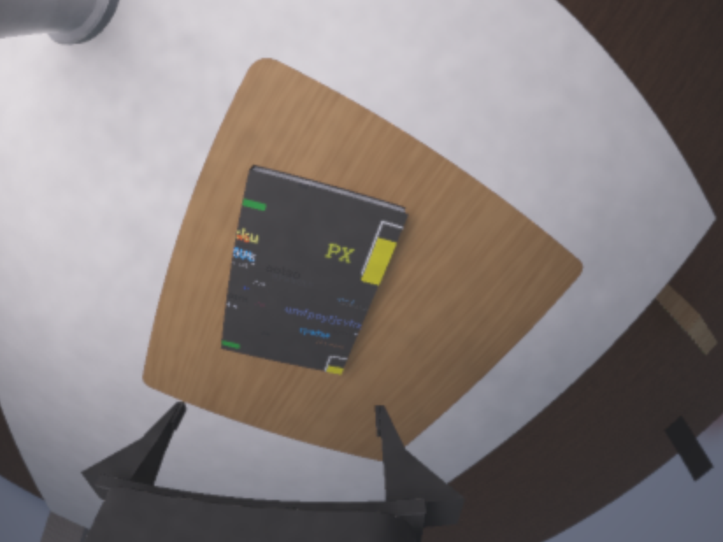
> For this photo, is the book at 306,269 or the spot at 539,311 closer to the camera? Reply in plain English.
The book at 306,269, it seems.
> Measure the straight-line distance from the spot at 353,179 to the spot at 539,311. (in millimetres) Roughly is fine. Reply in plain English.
Somewhere around 291 mm.
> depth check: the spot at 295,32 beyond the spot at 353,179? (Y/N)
N
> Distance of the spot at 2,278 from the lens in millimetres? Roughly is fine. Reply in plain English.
It's about 358 mm away.
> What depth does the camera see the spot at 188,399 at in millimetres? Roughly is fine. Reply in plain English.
Approximately 487 mm.
